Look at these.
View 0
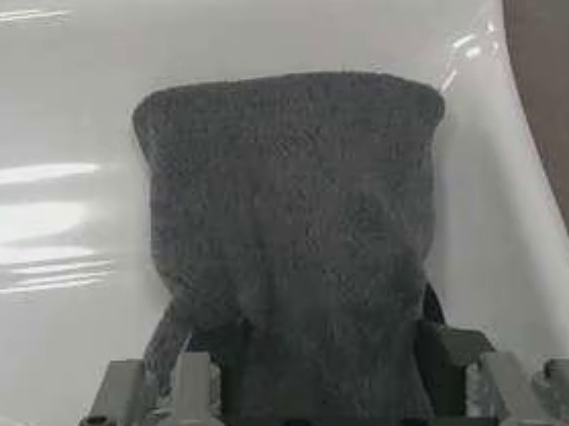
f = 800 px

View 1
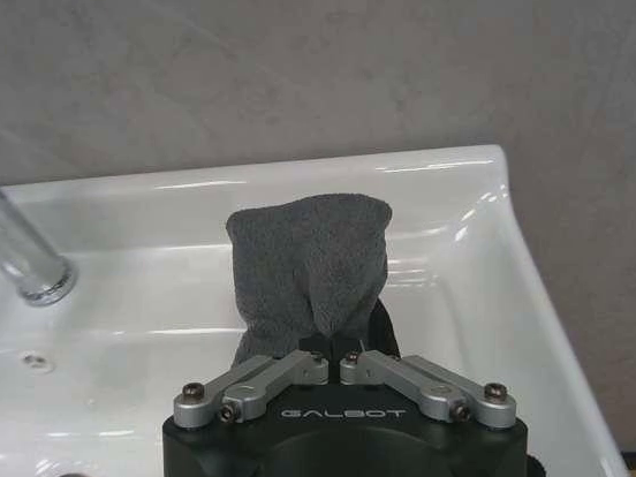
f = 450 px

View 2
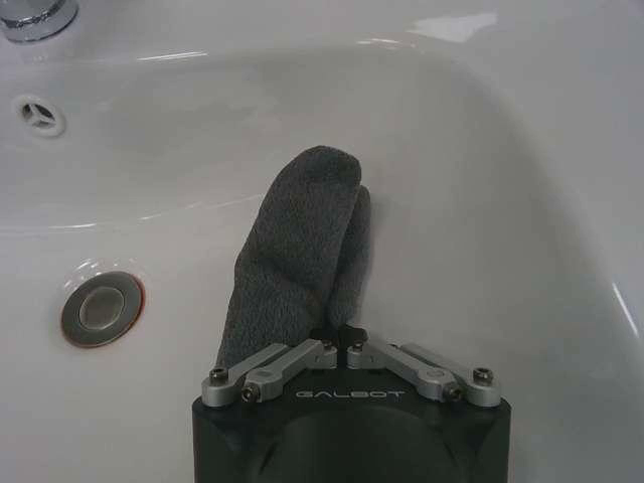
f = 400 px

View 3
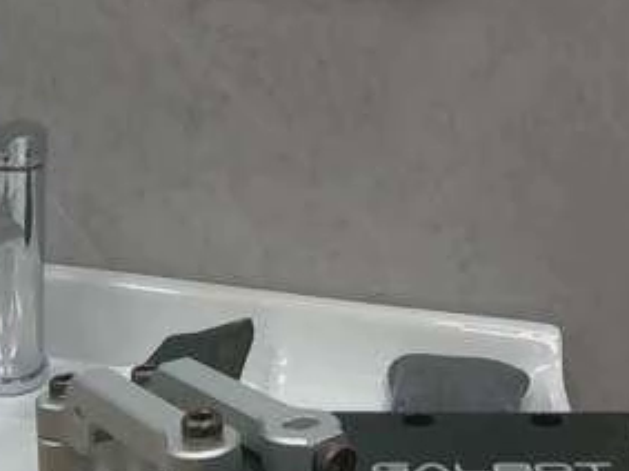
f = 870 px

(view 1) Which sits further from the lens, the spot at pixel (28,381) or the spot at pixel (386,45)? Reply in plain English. It's the spot at pixel (28,381).
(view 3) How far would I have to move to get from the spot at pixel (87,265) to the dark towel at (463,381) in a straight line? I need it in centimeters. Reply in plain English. About 30.6 cm apart.
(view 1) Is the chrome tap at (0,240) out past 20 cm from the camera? yep
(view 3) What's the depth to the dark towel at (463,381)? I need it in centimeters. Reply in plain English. It's about 59.0 cm away.
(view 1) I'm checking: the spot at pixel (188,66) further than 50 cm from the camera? nope
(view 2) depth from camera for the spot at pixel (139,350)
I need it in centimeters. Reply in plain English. Close to 25.8 cm.
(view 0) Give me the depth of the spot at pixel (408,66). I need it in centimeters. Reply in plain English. I'd estimate 26.2 cm.
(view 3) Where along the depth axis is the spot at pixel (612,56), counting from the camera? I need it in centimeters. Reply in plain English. I'd say 61.3 cm.
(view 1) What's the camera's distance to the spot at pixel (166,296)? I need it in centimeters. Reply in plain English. It's about 36.8 cm away.
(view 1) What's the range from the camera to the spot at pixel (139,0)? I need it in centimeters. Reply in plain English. 28.3 cm from the camera.
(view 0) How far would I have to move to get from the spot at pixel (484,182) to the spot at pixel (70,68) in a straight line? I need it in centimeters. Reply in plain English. The distance is about 14.2 cm.
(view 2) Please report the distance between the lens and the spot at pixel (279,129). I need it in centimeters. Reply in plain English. It's about 24.9 cm away.
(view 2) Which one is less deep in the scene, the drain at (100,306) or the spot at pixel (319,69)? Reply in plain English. The spot at pixel (319,69) is closest.
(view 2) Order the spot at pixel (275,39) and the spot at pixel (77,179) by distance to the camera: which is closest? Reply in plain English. The spot at pixel (275,39), it seems.
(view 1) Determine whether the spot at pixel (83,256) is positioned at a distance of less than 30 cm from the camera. nope
